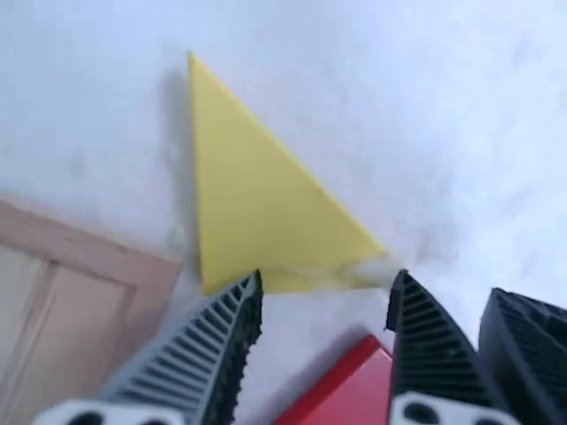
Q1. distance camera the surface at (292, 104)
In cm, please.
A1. Roughly 11.1 centimeters.

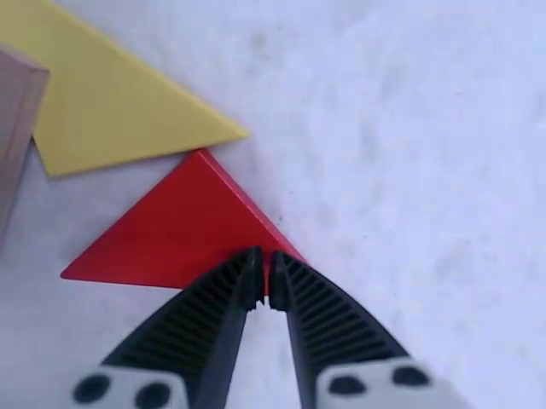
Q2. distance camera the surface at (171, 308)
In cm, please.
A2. Roughly 10.1 centimeters.

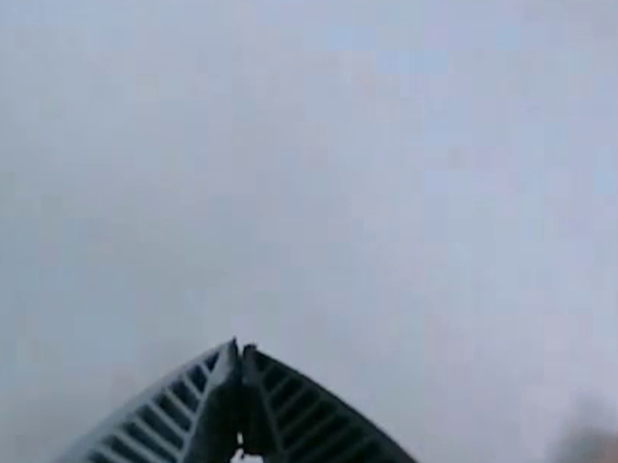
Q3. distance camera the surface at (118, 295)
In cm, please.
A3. Roughly 17.1 centimeters.

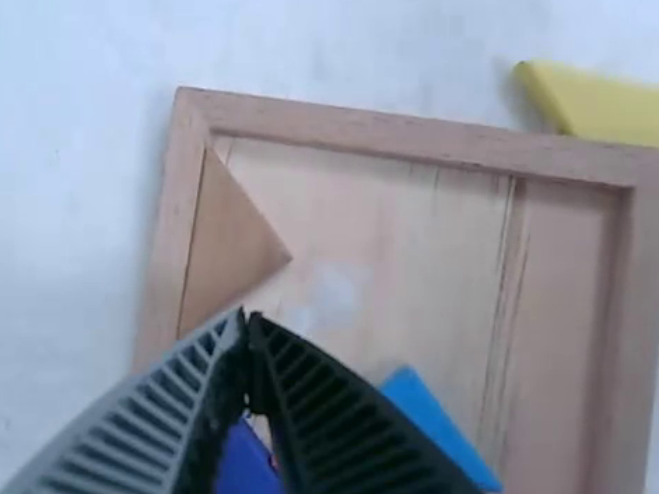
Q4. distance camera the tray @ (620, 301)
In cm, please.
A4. Roughly 16.6 centimeters.

